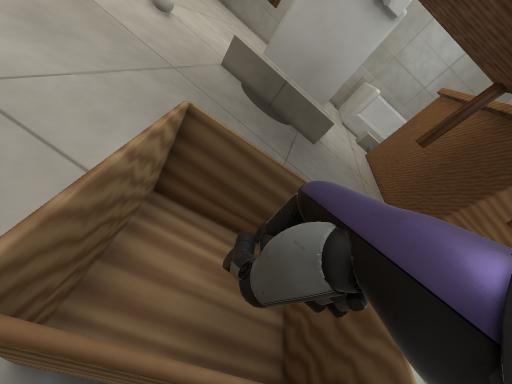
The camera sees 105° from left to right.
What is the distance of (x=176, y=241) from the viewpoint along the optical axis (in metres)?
0.37

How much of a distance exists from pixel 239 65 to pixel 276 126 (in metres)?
0.43

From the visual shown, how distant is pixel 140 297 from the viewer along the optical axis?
289 mm

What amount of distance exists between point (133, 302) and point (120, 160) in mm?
225

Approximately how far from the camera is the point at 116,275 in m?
0.29

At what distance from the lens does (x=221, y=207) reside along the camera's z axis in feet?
1.35

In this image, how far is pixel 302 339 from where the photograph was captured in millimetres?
336

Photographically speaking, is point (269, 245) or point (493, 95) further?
point (493, 95)

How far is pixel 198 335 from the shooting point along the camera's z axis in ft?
0.99

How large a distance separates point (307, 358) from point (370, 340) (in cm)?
11.4

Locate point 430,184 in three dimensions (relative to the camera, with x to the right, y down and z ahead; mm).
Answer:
(1031, -44, 1167)

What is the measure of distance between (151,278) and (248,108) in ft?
2.95

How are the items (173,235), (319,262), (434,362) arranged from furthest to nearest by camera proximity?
(173,235) → (319,262) → (434,362)

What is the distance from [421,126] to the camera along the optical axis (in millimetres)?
1587

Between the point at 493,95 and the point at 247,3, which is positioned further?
the point at 247,3

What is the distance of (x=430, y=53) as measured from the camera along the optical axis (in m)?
2.56

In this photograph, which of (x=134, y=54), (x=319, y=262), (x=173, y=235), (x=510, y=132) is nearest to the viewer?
(x=319, y=262)

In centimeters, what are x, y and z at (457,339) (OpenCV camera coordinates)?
(6.4, 4.7, 6.3)

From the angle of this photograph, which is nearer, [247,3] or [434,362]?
[434,362]

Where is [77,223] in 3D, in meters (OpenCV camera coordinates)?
(-0.142, 0.025, 0.157)

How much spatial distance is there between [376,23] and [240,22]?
7.181ft

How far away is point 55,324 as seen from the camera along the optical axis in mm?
230

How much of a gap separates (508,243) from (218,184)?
4.777 feet
